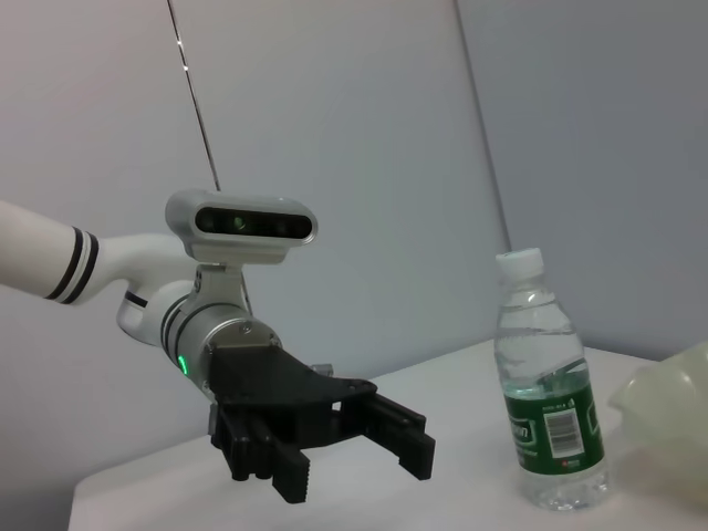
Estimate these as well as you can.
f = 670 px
> For my lab report, what is the width of the bottle at (544,376)? Answer in inches.
2.3
> Please tell me how long the bottle at (544,376) is. Answer in inches.
7.0
> I'd like the distance from the camera to the bottle at (544,376). Answer in inches.
17.7
